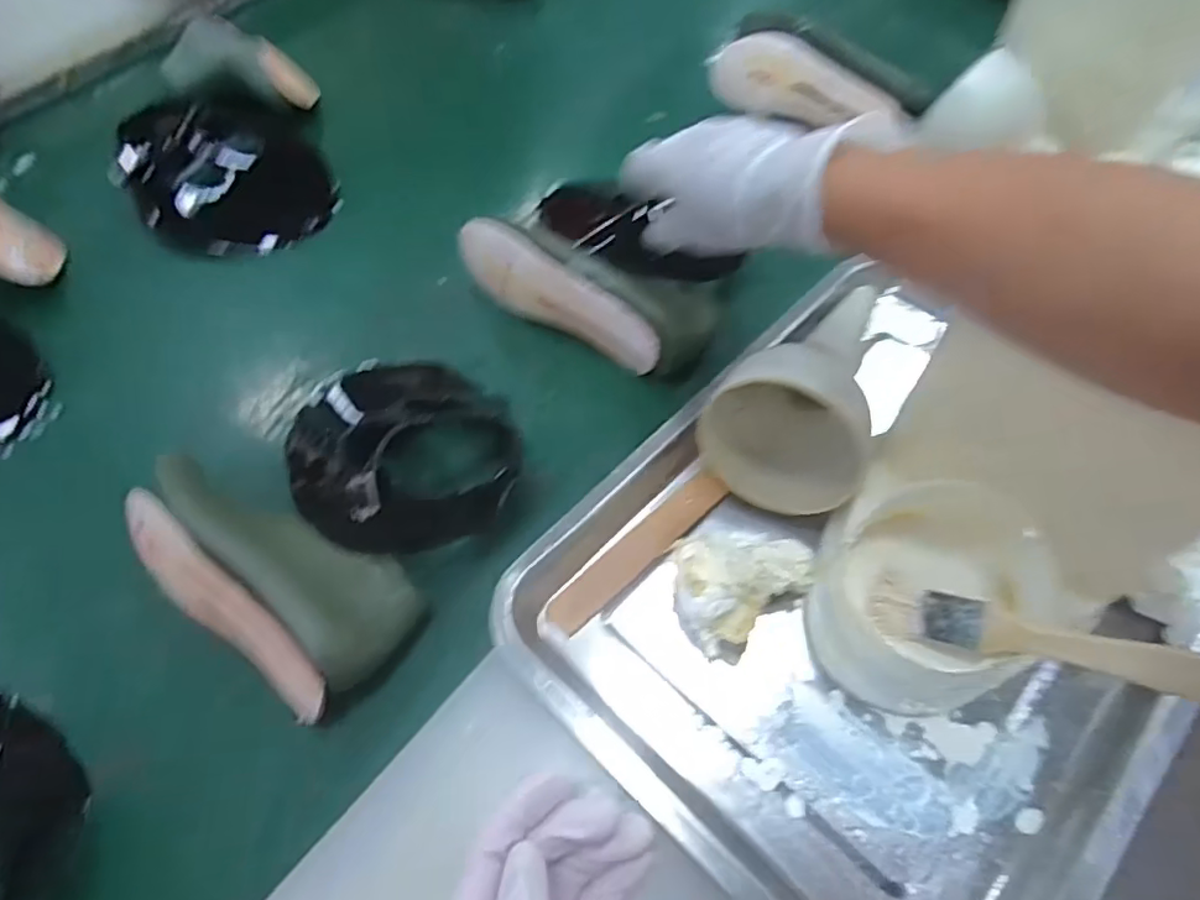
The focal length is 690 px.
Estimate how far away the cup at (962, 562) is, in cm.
34.4
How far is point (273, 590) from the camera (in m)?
0.399
